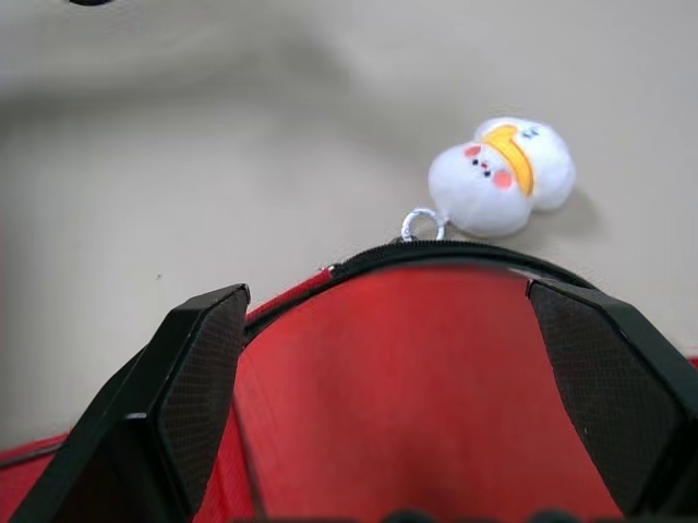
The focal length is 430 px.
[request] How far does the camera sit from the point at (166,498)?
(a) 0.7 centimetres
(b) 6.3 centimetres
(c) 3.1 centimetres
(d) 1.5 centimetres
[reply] b
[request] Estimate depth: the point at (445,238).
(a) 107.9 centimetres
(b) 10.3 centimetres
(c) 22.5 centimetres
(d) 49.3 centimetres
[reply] c
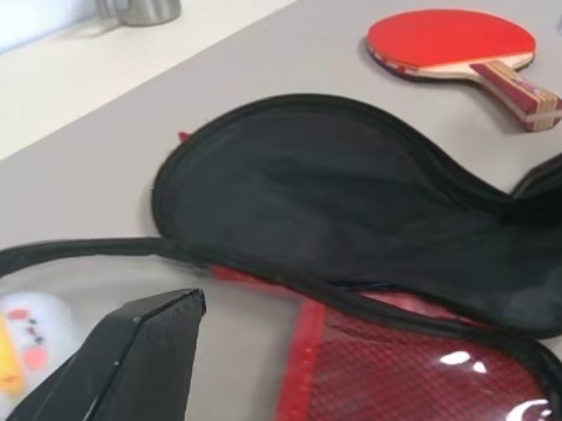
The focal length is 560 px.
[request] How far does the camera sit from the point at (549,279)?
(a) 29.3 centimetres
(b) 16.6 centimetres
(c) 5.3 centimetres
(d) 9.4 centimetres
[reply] a
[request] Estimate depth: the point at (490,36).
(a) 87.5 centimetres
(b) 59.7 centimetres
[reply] b
